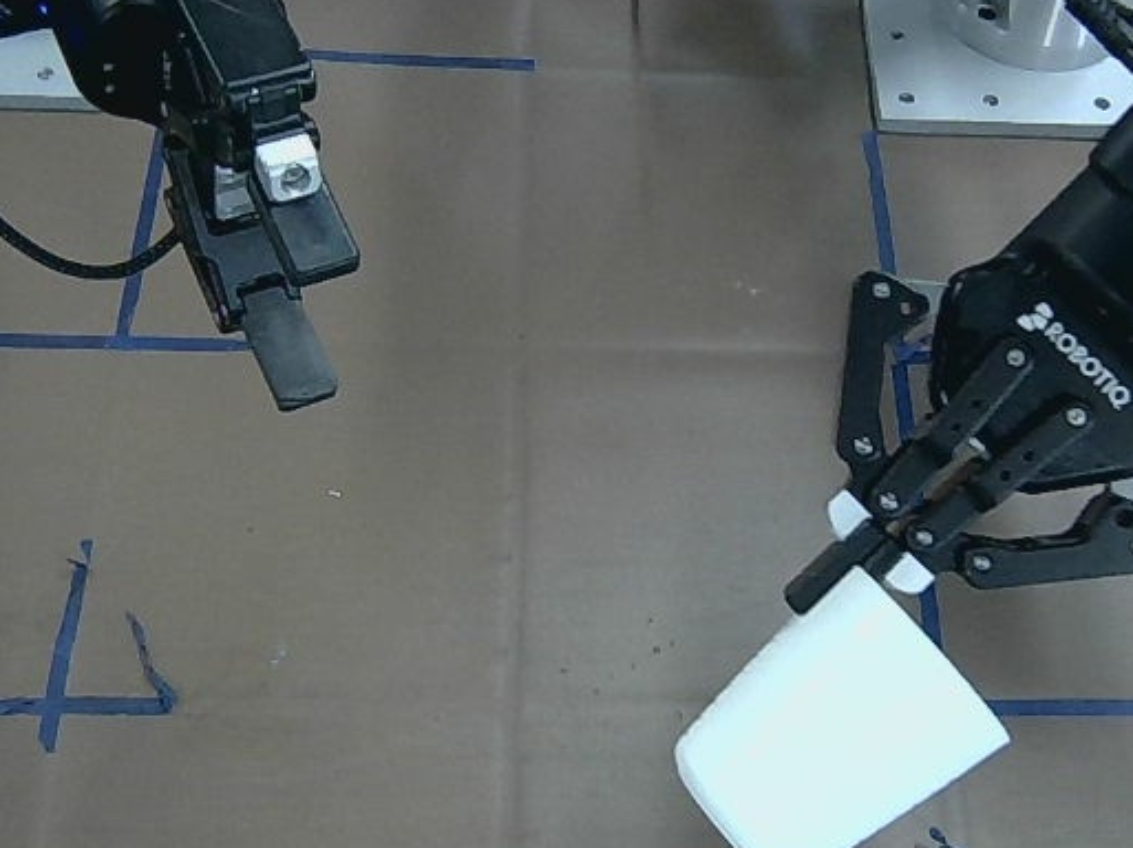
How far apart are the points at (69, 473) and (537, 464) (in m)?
0.278
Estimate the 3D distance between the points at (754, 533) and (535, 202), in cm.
28.2
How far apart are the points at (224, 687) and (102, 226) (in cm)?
34.2
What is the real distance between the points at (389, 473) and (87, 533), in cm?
17.8
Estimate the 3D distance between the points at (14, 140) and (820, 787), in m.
0.814
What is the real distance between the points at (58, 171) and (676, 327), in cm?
42.8
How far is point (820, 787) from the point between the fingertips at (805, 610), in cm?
5.8
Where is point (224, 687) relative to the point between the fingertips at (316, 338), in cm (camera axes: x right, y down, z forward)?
-12.6, 16.2, 35.6
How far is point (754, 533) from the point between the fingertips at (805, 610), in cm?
42.7
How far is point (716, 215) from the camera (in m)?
1.037
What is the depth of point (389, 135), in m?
1.050
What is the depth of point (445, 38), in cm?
109.5
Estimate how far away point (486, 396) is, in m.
0.951
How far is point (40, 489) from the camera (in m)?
0.906
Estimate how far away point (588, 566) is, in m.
0.899
